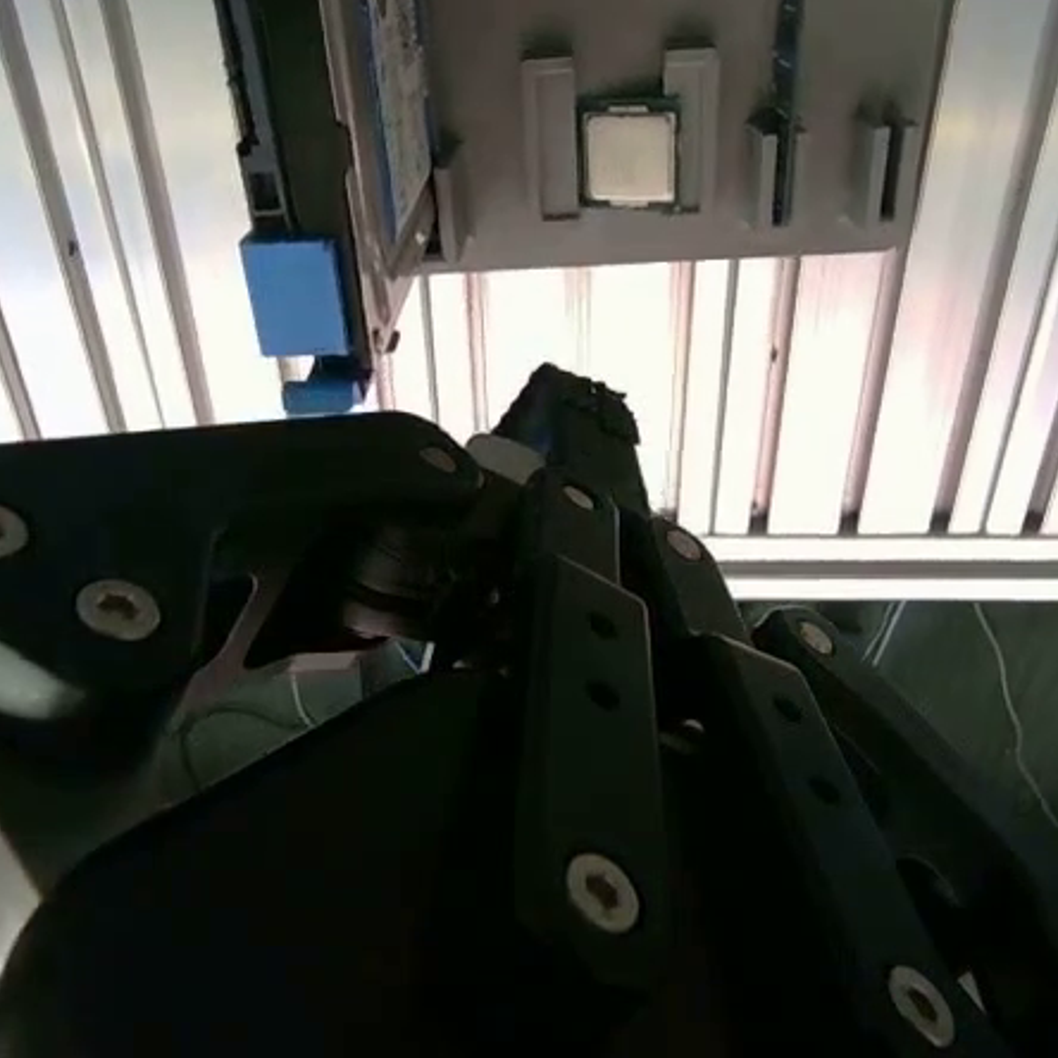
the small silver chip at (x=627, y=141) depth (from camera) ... 32.2 centimeters.
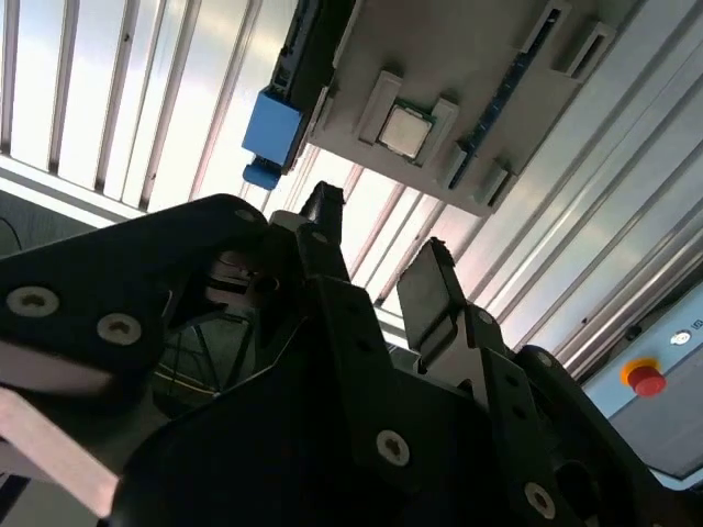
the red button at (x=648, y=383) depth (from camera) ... 40.0 centimeters.
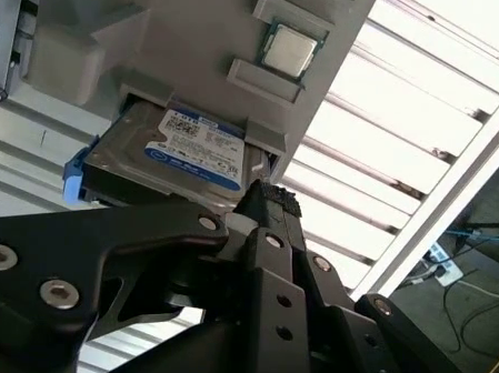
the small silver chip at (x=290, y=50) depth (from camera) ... 31.2 centimeters.
